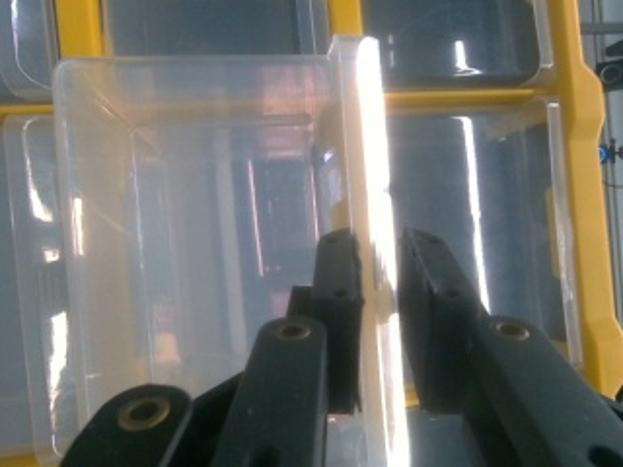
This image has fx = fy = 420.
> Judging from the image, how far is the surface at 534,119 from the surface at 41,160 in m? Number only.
0.181
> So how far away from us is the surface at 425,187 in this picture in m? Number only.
0.172
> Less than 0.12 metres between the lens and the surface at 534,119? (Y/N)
N
